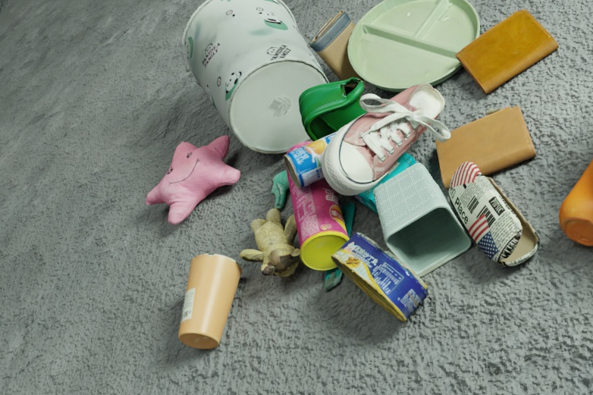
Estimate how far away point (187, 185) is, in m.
1.24
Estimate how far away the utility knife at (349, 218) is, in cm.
100.5
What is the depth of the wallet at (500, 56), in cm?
107.8
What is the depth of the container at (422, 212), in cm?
90.7
